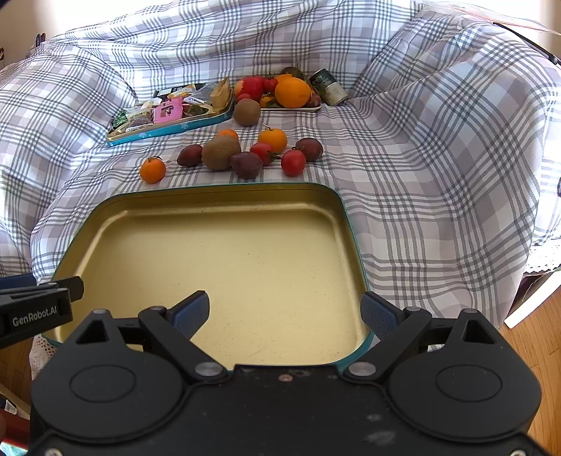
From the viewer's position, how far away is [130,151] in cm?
45.9

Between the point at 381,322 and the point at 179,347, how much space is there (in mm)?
79

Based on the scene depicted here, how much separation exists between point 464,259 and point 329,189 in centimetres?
18.7

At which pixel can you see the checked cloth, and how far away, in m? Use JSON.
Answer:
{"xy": [438, 168], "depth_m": 0.326}

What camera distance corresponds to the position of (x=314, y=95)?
0.508m

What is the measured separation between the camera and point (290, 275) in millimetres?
248

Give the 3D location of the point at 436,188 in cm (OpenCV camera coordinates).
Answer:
(21.1, -5.9, 32.6)

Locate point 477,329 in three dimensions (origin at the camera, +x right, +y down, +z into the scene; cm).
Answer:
(6.6, 3.5, 6.9)

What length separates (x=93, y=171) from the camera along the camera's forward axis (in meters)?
0.415

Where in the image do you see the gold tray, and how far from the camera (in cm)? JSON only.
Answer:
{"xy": [217, 267], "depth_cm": 25.6}

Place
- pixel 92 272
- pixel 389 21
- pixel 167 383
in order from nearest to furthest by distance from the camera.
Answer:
pixel 167 383
pixel 92 272
pixel 389 21

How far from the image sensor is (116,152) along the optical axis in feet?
1.505

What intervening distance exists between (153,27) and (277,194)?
0.585 metres

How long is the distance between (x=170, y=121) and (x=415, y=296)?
53.2 centimetres

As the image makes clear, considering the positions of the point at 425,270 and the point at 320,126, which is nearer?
the point at 425,270

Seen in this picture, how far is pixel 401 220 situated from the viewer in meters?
0.299

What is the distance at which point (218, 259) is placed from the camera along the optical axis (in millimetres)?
263

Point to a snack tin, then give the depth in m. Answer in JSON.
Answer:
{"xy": [170, 125], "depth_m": 0.471}

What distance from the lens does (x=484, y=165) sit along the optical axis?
24.1 cm

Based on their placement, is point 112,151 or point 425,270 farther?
point 112,151
